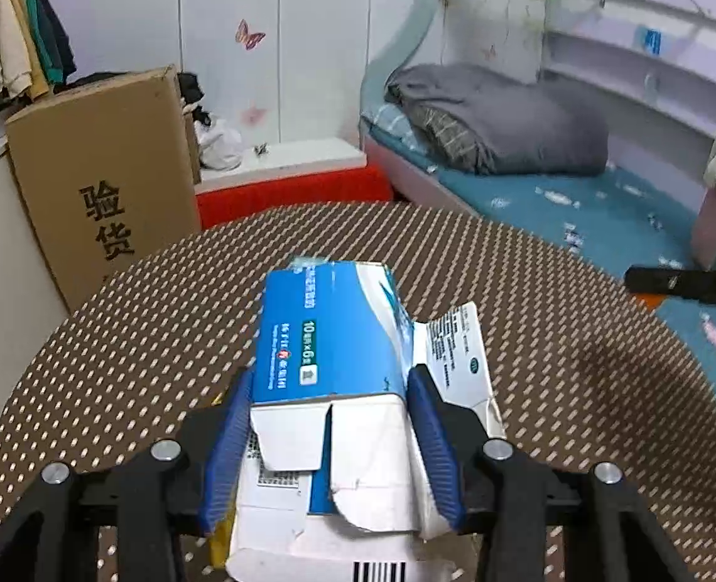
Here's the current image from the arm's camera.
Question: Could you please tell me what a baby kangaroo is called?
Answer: A joey

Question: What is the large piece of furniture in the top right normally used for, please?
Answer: It is a bed, which is normally used for sleeping on.

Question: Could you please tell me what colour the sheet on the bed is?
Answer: The sheet on the bed is teal blue.

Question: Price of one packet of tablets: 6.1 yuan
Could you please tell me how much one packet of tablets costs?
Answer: One packet of tablets costs 6.1 yuan.

Question: does the surface at (x=529, y=397) exceed 10 cm in distance from the camera
True or false?
Answer: true

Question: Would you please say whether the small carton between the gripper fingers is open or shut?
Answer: Open, with its flaps out

